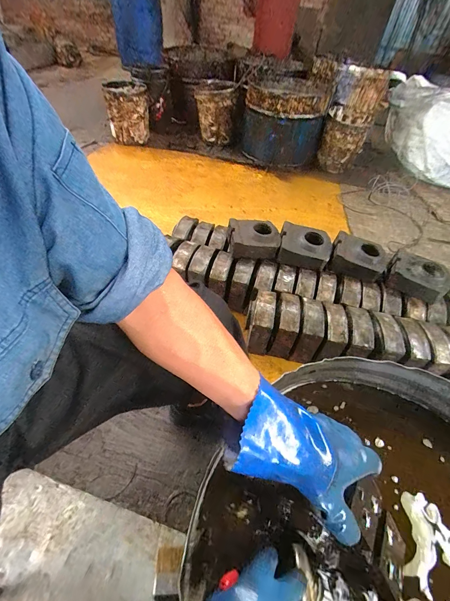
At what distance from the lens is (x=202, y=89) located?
85.25 inches

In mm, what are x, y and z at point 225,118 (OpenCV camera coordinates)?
(7, -1393, 2175)

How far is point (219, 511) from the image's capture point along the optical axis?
43.2 centimetres

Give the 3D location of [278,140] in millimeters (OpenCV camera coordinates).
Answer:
(395, -1191, 2120)

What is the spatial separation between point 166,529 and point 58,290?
25.17 inches

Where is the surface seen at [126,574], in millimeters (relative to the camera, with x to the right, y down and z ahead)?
(-202, 561, 583)

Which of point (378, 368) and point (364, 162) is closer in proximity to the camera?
point (378, 368)

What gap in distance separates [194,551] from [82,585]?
36.7cm

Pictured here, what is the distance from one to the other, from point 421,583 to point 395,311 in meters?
0.751

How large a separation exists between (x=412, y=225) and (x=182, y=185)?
1.495 meters

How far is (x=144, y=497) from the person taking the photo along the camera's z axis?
0.680 meters

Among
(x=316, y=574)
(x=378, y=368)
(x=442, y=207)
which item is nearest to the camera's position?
(x=316, y=574)

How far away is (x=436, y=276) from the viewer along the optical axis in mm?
980

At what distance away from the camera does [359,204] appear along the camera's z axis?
1.851m

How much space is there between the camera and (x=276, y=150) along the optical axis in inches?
86.82

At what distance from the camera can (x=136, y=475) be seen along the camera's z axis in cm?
71.3

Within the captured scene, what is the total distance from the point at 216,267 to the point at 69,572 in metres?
0.875

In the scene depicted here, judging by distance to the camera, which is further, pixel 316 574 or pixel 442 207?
pixel 442 207

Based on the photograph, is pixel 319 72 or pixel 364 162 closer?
pixel 319 72

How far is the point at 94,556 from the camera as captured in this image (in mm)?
603

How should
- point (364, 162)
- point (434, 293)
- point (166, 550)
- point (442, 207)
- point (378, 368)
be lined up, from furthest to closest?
point (364, 162) → point (442, 207) → point (434, 293) → point (166, 550) → point (378, 368)

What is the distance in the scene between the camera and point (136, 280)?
10.95 inches

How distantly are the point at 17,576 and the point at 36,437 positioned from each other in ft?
1.493
